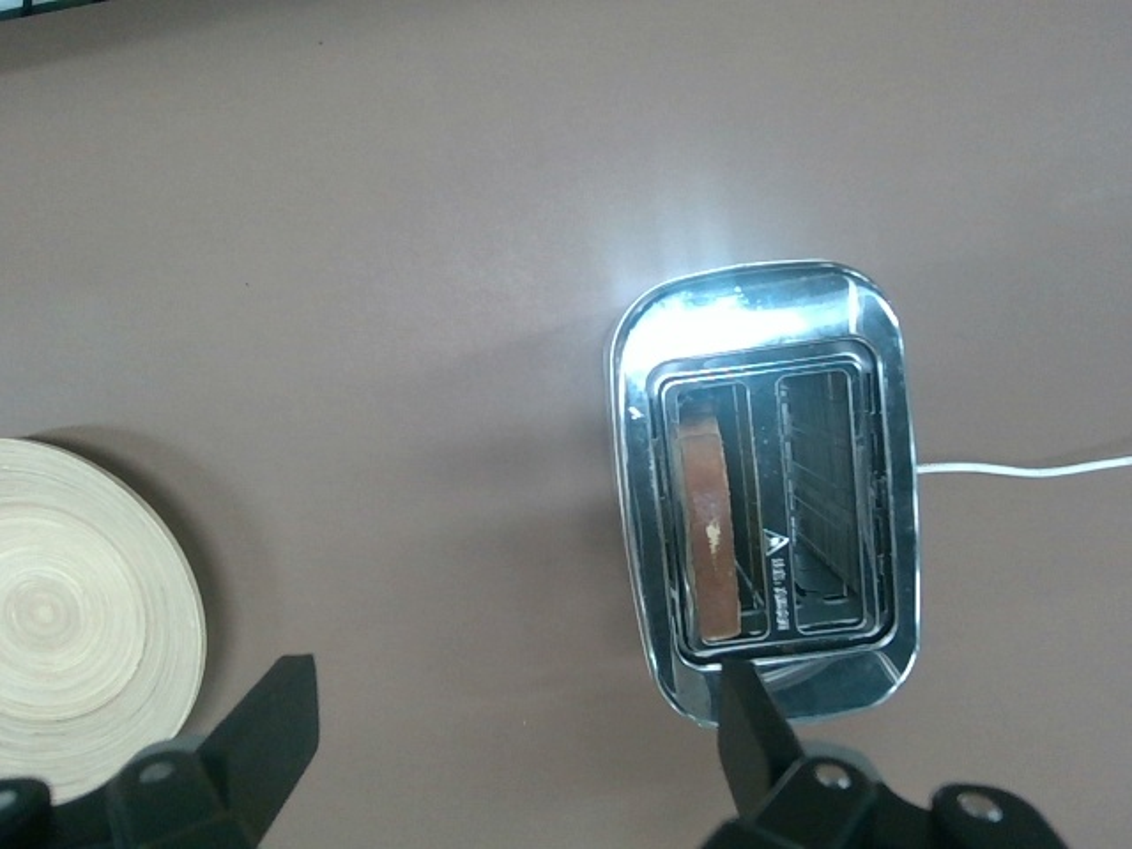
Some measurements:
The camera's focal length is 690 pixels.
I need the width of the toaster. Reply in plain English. The width across the toaster works out to 15.7 centimetres.
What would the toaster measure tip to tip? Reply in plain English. Based on the photo, the length of the toaster is estimated at 24.8 centimetres.
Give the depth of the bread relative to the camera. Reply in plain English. Looking through the camera, the bread is about 32.0 centimetres away.
